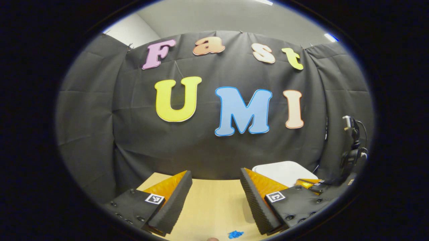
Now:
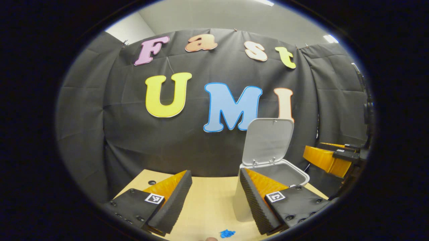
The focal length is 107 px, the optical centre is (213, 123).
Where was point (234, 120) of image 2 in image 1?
[245, 123]
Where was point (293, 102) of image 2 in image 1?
[302, 104]
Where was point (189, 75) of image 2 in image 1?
[199, 79]
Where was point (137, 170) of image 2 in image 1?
[148, 173]
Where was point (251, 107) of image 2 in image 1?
[262, 110]
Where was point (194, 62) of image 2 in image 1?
[202, 65]
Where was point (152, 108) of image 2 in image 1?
[163, 113]
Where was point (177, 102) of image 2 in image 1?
[188, 107]
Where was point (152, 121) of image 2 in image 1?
[163, 125]
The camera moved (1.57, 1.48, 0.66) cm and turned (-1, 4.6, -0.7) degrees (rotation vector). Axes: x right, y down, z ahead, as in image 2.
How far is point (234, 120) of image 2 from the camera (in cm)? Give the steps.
In image 1: (245, 123)
Lens distortion: small
Corrected for the turn = (245, 123) rotated by (1, -4.6, 0.7) degrees = (236, 121)
Disparity in x = 236 - 234 = 2 px, too small to triangulate
Depth ≈ 62.0 cm
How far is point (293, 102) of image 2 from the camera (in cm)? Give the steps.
In image 1: (302, 104)
Lens distortion: too large to triangulate
Depth ≈ 64.0 cm
